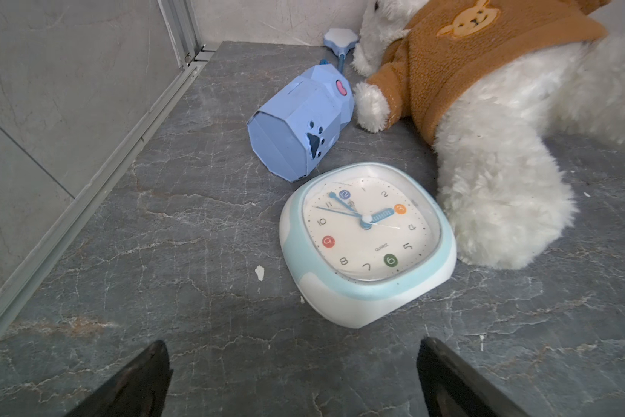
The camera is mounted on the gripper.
[request] Suppose a robot must pull the brown sweater at pixel 455,64, not push it, so it ends up further off-centre in the image. Which side of the brown sweater at pixel 455,64 should the gripper hold, left or right?
[reply] right
[request] Someone directly in front of the camera, looking back at it, wants to face the brown sweater at pixel 455,64. Should they turn left or right?
[reply] left
